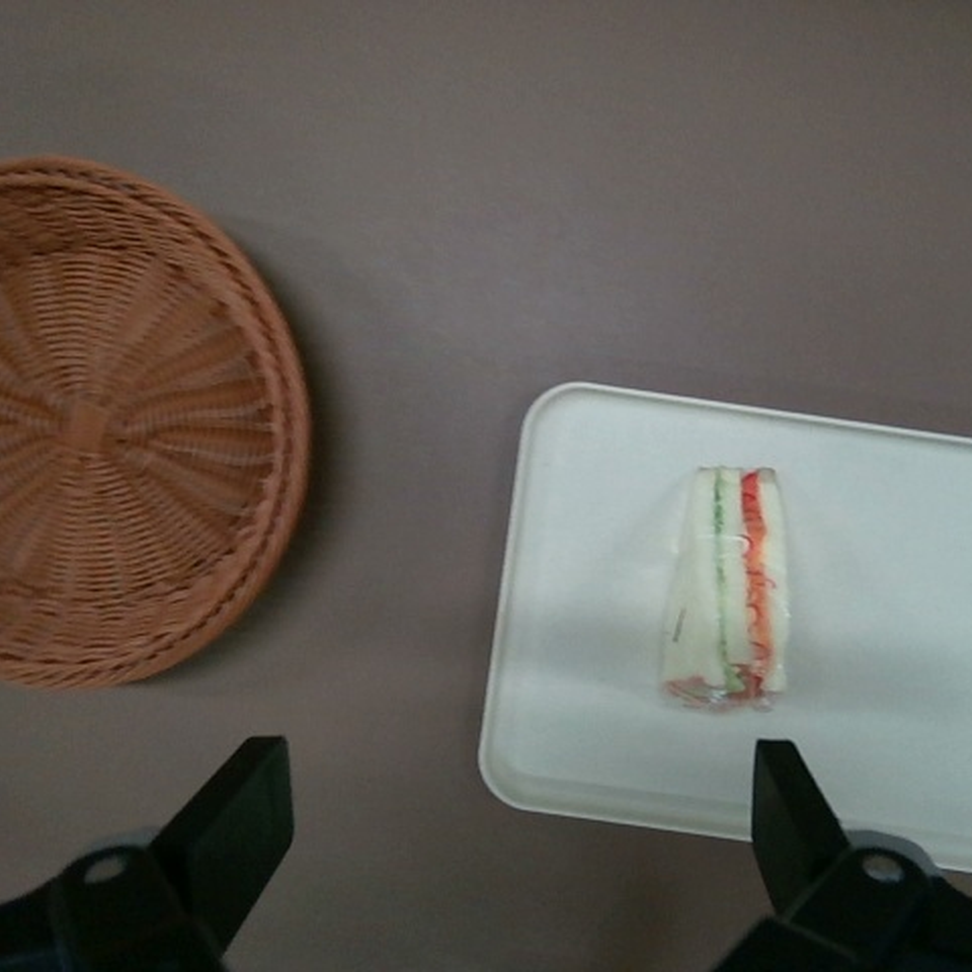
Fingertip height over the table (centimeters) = 32
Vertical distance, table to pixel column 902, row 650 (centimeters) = 0
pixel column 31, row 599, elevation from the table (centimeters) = 2
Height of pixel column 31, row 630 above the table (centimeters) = 3
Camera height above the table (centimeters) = 48
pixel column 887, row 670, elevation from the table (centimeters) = 0
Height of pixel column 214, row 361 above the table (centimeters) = 2
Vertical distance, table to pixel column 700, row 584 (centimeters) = 6
